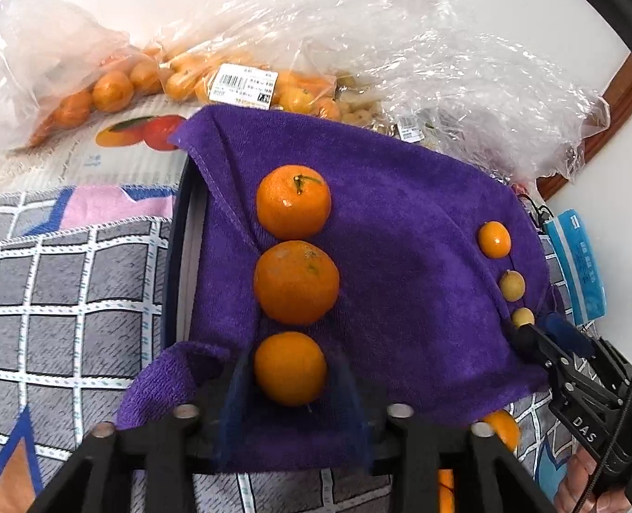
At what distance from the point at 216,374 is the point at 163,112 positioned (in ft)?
0.726

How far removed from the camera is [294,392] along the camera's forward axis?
10.4 cm

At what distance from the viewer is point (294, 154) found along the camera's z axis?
0.194 metres

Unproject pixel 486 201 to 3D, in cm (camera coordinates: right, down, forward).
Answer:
(17.3, -5.9, 24.9)

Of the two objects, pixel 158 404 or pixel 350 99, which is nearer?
pixel 158 404

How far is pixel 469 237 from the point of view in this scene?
23.2 centimetres

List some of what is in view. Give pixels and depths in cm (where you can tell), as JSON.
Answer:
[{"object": "purple towel", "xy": [413, 250], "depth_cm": 20.1}, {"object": "grey checked cloth", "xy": [42, 311]}]

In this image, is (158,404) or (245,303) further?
(245,303)

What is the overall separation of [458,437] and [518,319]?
0.624 ft

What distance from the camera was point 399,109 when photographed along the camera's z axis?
0.765 ft

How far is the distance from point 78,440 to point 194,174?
152 millimetres

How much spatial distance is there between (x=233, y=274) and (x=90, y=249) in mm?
89

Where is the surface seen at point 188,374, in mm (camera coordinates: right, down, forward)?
(-47, 43, 91)

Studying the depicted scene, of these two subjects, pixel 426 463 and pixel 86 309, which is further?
pixel 86 309

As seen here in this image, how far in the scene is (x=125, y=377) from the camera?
0.101m

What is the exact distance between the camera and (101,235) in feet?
0.434

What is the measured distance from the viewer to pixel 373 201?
0.211 meters

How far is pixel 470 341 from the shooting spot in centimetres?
18.3
